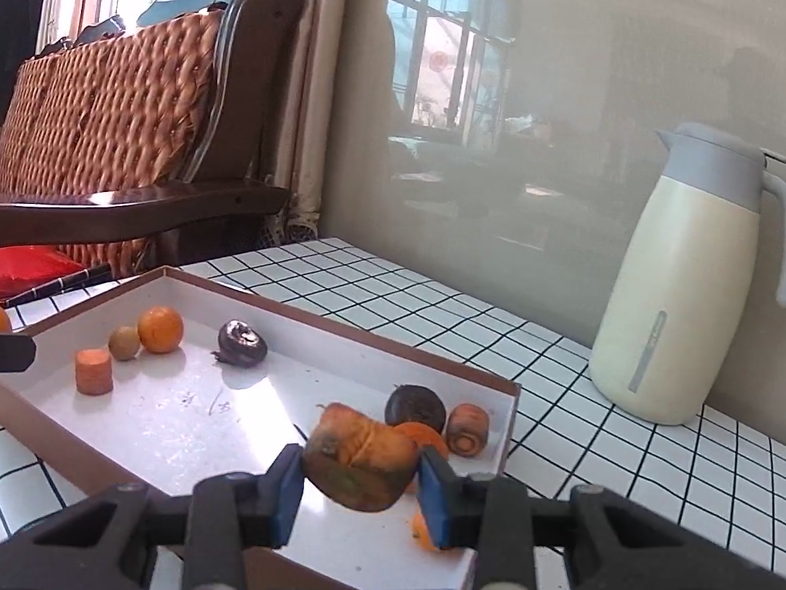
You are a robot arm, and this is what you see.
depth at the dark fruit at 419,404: 32.7 cm
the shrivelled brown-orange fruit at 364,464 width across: 2.9 cm
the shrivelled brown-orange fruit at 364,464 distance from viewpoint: 12.6 cm
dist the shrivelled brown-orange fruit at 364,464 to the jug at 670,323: 35.7 cm
